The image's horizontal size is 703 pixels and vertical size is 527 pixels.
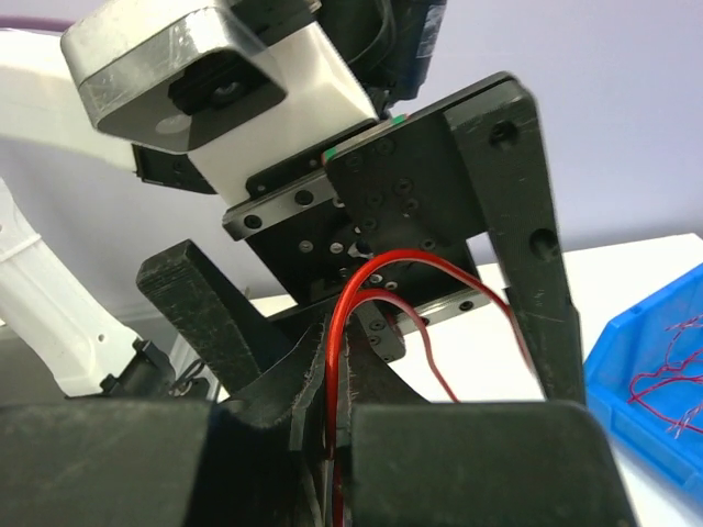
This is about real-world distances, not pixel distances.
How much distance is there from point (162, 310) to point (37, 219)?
658 mm

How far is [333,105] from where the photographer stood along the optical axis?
0.420 feet

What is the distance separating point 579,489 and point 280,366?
2.88 inches

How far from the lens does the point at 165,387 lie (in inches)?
17.57

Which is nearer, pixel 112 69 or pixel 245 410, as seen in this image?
pixel 245 410

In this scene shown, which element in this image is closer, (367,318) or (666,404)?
(367,318)

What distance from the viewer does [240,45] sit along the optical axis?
98mm

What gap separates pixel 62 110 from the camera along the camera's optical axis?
0.222 metres

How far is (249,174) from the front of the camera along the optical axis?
0.465 feet

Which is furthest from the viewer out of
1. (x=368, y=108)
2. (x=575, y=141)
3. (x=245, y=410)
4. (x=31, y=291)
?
(x=575, y=141)

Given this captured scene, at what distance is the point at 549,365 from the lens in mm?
124

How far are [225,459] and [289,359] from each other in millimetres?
66

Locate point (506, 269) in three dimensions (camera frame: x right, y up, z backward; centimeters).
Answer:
(4.4, -0.1, -12.5)

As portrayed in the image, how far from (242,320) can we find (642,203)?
684mm

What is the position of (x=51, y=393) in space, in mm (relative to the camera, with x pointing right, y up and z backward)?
(-409, -172, -580)

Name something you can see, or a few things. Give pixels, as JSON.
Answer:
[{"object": "blue bin", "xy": [646, 415]}]

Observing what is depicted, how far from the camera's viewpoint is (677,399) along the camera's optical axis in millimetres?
433

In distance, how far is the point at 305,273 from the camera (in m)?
0.173
